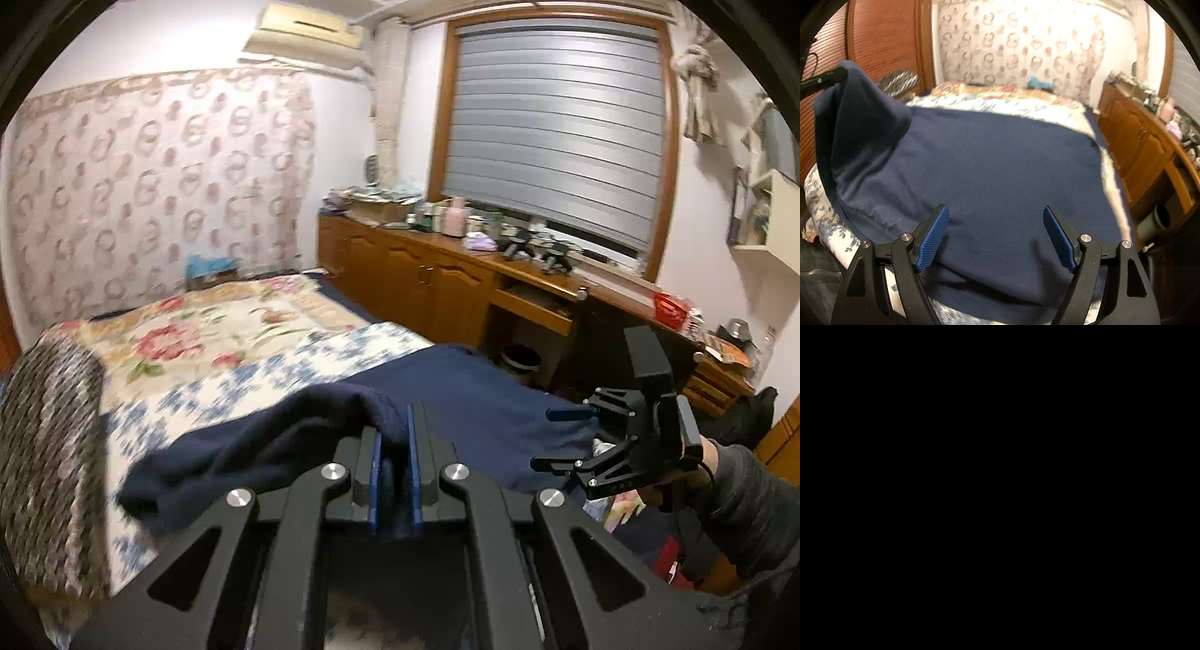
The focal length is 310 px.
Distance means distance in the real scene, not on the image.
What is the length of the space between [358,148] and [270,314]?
5.453 feet

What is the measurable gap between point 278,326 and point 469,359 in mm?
814

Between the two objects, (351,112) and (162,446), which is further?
(351,112)

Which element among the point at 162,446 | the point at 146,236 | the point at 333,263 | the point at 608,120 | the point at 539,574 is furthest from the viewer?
the point at 333,263

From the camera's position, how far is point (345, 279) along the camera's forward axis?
82.36 inches

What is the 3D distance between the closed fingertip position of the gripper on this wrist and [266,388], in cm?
30.3

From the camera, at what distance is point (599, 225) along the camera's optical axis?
4.063 ft

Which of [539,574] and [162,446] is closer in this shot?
[539,574]

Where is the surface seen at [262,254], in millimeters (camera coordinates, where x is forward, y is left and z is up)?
(1916, 924, 531)

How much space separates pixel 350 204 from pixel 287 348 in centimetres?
127.1

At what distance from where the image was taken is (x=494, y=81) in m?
1.333

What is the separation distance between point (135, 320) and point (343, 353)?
1.091 metres

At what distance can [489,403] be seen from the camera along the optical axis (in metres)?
0.387

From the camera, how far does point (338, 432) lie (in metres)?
0.125

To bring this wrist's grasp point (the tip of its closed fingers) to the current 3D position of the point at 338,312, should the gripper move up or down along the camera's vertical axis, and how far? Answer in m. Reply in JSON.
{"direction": "up", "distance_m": 0.113}

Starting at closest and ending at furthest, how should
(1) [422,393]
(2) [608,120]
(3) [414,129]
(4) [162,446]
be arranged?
1. (4) [162,446]
2. (1) [422,393]
3. (2) [608,120]
4. (3) [414,129]

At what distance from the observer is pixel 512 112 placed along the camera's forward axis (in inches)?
53.18

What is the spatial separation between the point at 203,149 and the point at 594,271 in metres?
2.278

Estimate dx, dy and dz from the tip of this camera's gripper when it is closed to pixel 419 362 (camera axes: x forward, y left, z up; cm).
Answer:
(32.4, -3.2, -1.0)

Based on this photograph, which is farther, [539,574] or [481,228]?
[481,228]

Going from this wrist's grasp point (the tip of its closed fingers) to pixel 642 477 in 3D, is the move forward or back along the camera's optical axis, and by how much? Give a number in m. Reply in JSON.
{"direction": "forward", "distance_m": 0.040}

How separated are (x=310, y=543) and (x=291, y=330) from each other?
1061 millimetres

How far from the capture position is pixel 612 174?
109.6 centimetres

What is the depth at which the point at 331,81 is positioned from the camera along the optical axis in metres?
1.649

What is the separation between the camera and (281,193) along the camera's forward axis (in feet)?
6.000

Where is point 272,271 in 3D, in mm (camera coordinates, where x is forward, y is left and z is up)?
(2010, 871, 426)

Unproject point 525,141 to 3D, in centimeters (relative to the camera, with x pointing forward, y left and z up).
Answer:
(136.7, -71.5, 106.3)
